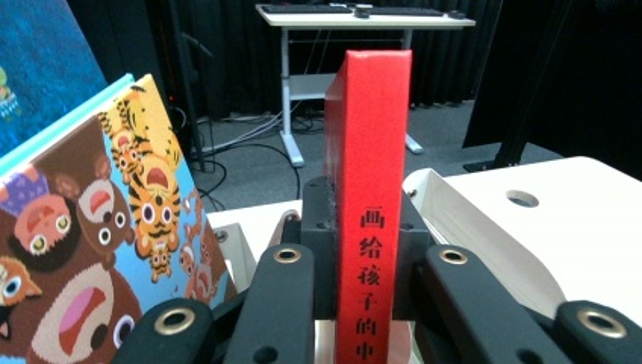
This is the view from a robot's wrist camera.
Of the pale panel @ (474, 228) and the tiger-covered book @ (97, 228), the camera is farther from the pale panel.
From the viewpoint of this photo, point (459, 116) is 251cm away.
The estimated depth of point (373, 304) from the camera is 7cm.
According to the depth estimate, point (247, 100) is 225cm from the camera.
